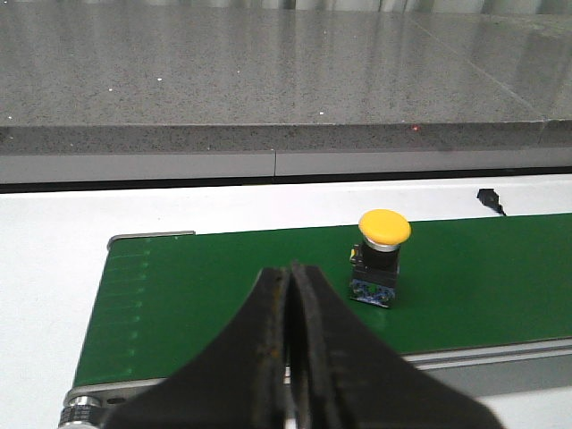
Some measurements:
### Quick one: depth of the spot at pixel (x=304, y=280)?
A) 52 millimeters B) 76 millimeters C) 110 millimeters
C)

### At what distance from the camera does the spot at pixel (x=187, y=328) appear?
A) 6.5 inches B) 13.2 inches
B)

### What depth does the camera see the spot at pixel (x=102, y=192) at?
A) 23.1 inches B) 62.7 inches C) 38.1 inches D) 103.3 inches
A)

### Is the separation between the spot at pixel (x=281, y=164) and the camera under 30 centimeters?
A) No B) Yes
A)

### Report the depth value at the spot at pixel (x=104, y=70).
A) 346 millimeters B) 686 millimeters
B)

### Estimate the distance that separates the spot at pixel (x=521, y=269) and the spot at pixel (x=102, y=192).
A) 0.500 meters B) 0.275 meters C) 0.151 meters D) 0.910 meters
A)

